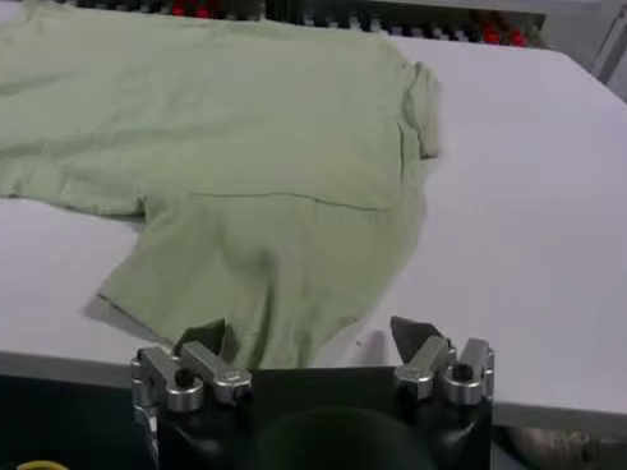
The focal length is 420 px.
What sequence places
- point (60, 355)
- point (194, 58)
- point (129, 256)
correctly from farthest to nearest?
point (194, 58) > point (129, 256) > point (60, 355)

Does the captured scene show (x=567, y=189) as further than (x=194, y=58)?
No

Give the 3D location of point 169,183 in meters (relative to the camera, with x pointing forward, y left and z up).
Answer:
(0.319, 0.110, 0.039)

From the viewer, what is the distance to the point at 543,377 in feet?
0.757

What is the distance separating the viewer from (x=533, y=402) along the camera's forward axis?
219 mm

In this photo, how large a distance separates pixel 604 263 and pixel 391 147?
18.9 cm

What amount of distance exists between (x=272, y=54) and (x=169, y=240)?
0.362 m

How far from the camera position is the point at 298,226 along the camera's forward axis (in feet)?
0.963

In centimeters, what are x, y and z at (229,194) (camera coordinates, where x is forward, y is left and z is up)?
(31.4, 6.3, 3.0)

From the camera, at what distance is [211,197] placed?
1.006ft

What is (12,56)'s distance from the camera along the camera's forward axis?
465 mm

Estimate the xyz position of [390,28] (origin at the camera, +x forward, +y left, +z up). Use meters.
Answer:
(1.386, -0.248, 0.669)

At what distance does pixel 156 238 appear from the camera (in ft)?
0.875

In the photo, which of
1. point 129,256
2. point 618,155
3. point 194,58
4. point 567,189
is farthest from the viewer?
point 194,58

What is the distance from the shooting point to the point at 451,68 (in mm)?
564

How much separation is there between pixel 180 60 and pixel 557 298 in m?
0.461

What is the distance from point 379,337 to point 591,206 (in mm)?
242

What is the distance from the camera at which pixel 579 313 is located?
0.267m

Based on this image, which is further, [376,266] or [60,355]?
[376,266]

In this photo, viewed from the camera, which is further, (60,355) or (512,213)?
(512,213)

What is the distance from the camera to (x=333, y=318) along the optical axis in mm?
242

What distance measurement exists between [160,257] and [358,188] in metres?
0.160

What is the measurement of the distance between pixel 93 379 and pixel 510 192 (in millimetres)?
334
